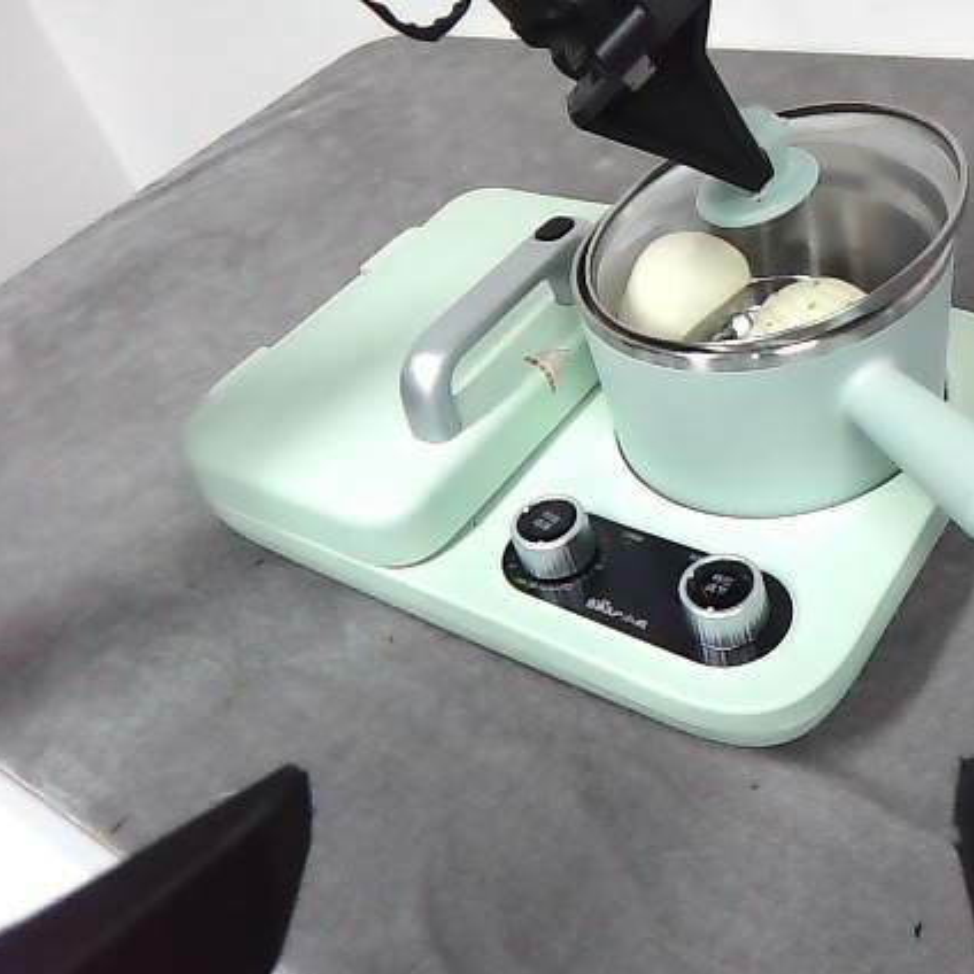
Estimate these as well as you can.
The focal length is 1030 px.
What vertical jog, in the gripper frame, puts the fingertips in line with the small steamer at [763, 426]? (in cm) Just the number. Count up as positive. -2.9
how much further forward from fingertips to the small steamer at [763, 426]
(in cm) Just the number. 28.6
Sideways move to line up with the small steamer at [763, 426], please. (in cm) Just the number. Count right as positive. 5.1
